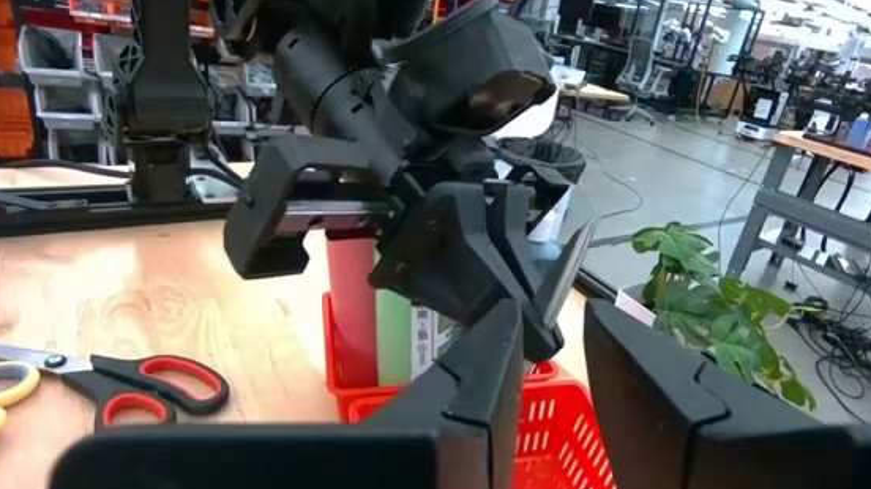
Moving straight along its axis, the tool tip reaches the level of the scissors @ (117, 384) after 0.178 meters.
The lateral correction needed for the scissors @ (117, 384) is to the left.
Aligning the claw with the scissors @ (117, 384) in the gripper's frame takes 0.264 meters left and 0.154 meters down.
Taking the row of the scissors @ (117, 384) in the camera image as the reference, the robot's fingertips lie above it.
